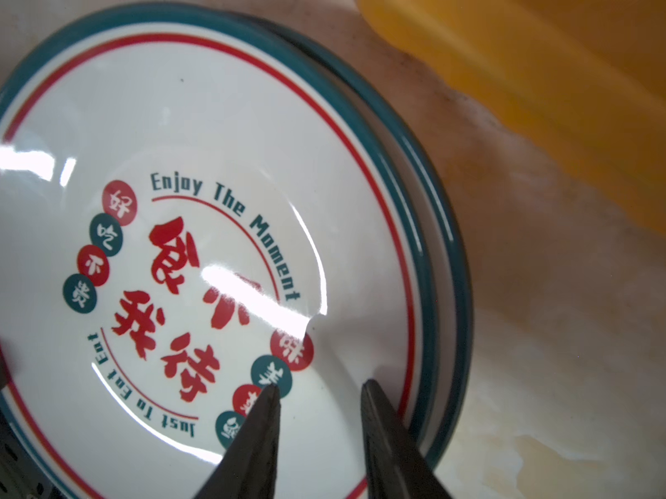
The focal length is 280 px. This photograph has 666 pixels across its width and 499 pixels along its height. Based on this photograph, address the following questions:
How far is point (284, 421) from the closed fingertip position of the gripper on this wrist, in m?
0.024

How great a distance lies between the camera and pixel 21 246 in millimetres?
118

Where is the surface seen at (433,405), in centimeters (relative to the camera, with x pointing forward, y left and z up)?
(8.6, -2.9, -4.3)

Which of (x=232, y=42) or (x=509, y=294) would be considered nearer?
(x=232, y=42)

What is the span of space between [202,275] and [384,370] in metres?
0.076

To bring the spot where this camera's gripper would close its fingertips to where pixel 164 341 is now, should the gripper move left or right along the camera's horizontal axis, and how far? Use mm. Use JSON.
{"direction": "left", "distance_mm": 68}

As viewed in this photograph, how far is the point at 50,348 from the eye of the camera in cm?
12.9

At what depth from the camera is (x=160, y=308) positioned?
0.387 ft

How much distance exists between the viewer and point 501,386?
120 mm

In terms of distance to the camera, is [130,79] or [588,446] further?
[588,446]

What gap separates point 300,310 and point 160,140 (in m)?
0.079

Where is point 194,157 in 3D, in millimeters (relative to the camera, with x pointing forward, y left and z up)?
(98, 51, 32)

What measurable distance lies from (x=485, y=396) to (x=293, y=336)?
8.5cm

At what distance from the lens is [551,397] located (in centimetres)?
11.6

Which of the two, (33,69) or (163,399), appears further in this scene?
(163,399)

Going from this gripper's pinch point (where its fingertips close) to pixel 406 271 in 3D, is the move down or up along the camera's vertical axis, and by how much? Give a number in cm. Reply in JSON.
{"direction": "up", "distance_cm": 4.1}

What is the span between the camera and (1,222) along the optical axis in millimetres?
114

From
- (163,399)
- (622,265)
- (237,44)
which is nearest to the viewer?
(237,44)

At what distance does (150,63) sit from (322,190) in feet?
0.232

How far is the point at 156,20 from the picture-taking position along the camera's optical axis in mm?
82

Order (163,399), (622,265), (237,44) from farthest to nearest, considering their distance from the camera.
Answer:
(163,399) → (622,265) → (237,44)

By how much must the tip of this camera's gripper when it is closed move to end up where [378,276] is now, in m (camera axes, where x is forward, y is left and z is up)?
(-0.011, -0.019, 0.039)

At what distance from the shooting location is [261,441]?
0.070m

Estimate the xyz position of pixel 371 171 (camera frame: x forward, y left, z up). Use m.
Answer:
(0.077, -0.010, 0.020)

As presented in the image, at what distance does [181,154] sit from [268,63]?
1.83 inches

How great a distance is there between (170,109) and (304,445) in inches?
4.88

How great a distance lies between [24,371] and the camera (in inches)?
5.14
